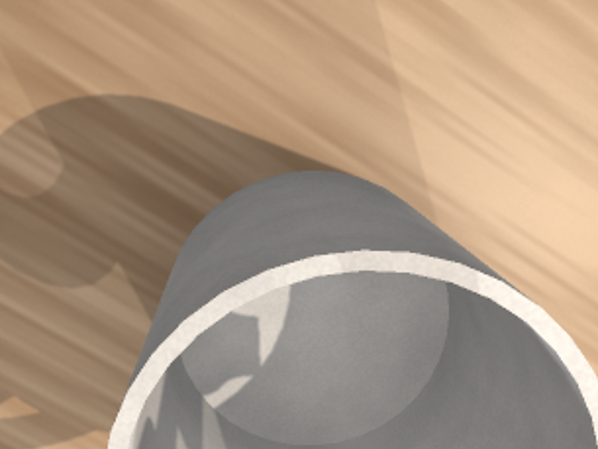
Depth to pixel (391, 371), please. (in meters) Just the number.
0.206
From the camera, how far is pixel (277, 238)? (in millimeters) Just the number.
124
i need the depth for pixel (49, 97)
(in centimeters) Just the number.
18.9
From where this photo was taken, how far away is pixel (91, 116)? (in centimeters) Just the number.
19.1
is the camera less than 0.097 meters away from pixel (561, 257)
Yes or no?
no
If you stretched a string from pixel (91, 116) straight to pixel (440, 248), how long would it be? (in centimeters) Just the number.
11.0
